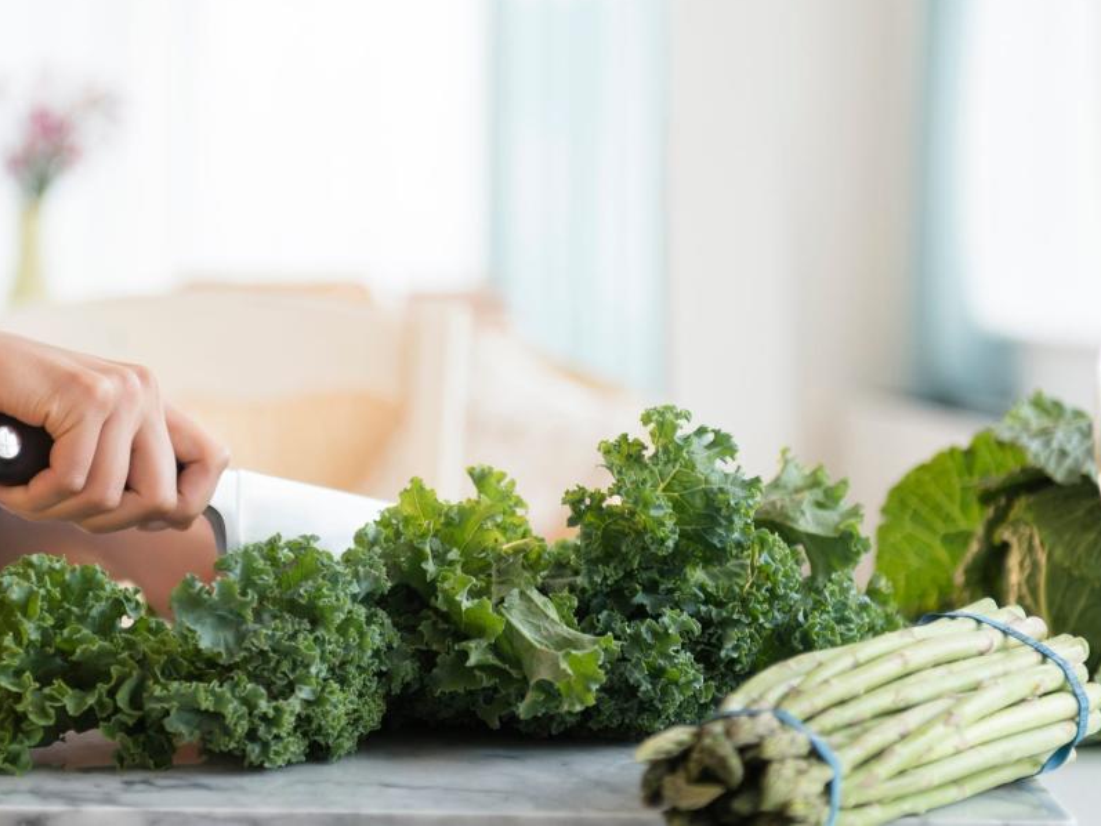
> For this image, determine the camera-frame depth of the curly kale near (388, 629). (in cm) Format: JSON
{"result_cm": 100.5}
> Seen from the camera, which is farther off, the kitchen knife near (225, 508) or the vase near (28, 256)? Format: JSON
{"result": "vase"}
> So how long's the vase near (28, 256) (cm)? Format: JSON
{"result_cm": 17.6}
